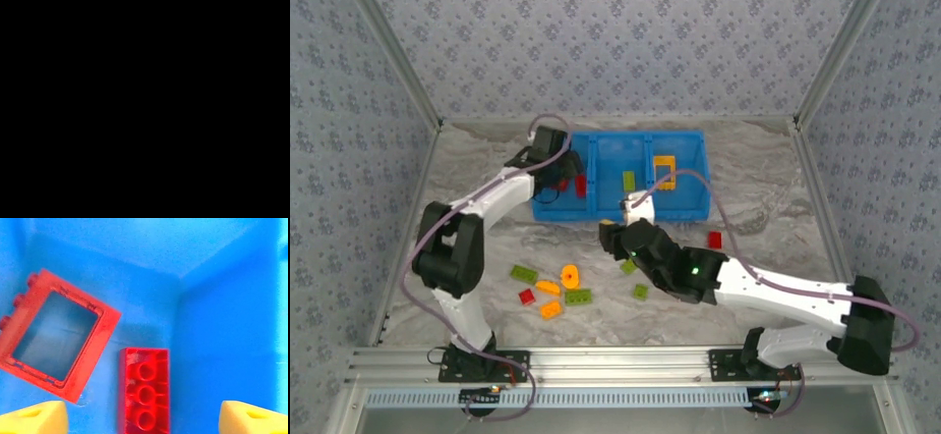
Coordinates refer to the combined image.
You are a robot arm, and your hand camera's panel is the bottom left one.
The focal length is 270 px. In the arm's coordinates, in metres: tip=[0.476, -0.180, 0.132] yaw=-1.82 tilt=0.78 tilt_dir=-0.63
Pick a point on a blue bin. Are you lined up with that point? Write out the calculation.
Blue bin: pixel (226, 321)
Where the gripper would land if it went straight down: (90, 401)
Gap right in the image ≈ 0.066 m
Gap up in the image ≈ 0.047 m
Image right, in the arm's axes = (cos(yaw), sin(yaw)) = (cos(-1.82), sin(-1.82)) = (-0.247, -0.969)
Image up, in the arm's axes = (-sin(yaw), cos(yaw)) = (0.969, -0.247)
Move = gap right × image right + gap up × image up = 0.066 × (-0.247, -0.969) + 0.047 × (0.969, -0.247) = (0.029, -0.076) m
New position = tip + move = (0.476, -0.180) + (0.029, -0.076) = (0.505, -0.256) m
Distance to move = √(0.029² + (-0.076)²) = 0.081 m
Lined up (within 0.02 m)? 0.081 ≥ 0.02, so no
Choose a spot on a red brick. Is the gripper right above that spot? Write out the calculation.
Red brick: pixel (143, 395)
Where the gripper would land if it went straight down: (90, 401)
Gap right in the image ≈ 0.033 m
Gap up in the image ≈ 0.004 m
Image right, in the arm's axes = (cos(yaw), sin(yaw)) = (cos(-1.82), sin(-1.82)) = (-0.247, -0.969)
Image up, in the arm's axes = (-sin(yaw), cos(yaw)) = (0.969, -0.247)
Move = gap right × image right + gap up × image up = 0.033 × (-0.247, -0.969) + 0.004 × (0.969, -0.247) = (-0.004, -0.033) m
New position = tip + move = (0.476, -0.180) + (-0.004, -0.033) = (0.472, -0.213) m
Distance to move = √((-0.004)² + (-0.033)²) = 0.033 m
Lined up (within 0.02 m)? 0.033 ≥ 0.02, so no
